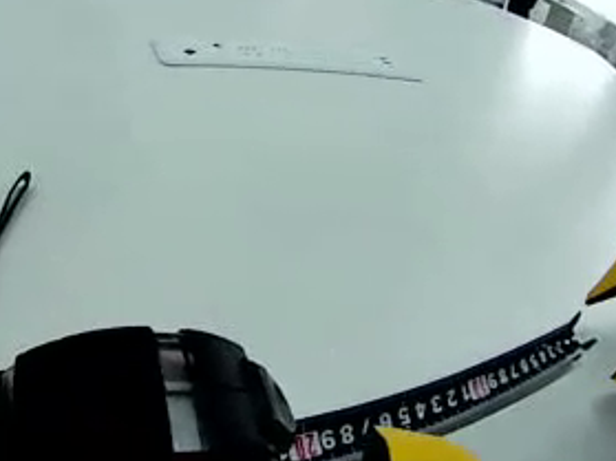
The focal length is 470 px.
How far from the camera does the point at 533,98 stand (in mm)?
632

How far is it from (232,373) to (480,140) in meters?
0.40

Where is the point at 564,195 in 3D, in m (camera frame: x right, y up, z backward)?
(0.264, 0.033, -0.422)

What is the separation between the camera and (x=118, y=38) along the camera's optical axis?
0.38 metres

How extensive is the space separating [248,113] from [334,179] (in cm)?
8.6

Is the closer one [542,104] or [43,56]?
[43,56]

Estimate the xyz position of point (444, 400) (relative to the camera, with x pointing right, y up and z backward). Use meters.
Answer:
(0.067, -0.077, -0.202)

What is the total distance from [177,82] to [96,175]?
13.3cm

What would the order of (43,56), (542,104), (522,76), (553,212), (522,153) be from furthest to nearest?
(522,76)
(542,104)
(522,153)
(553,212)
(43,56)

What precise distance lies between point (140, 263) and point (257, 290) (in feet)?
0.19

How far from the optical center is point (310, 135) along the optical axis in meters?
0.34

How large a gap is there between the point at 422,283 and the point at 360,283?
0.04m

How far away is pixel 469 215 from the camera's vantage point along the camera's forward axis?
33.3cm

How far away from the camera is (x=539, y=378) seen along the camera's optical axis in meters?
0.24

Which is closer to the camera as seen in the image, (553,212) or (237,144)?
(237,144)

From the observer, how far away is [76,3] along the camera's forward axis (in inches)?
16.82

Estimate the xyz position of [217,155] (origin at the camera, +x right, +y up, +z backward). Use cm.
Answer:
(-5.7, 4.8, -29.1)

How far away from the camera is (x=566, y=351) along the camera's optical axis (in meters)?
0.25

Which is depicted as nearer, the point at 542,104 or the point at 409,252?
the point at 409,252

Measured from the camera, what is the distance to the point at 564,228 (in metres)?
0.37

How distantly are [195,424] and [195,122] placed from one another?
0.26 m

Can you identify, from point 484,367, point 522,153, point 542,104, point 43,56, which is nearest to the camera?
point 484,367

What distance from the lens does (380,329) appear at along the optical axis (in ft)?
0.76
